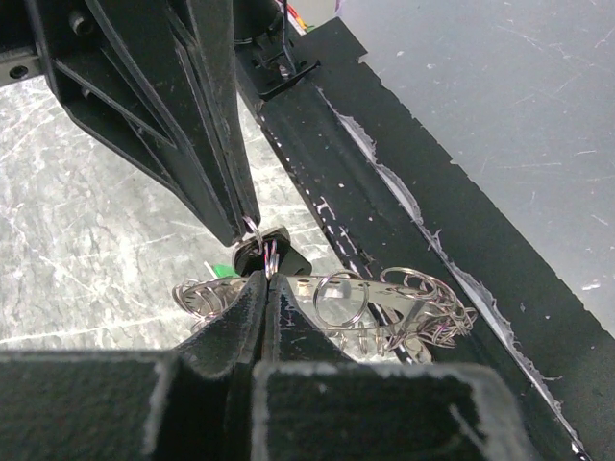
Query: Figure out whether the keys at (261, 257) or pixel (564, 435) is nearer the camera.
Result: Of the two, pixel (564, 435) and the keys at (261, 257), the one nearest the camera is the keys at (261, 257).
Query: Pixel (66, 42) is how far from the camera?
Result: The camera sees pixel (66, 42) at a depth of 0.122 m.
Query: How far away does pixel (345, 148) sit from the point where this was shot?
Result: The z-distance from the camera to pixel (345, 148) is 0.371 m.
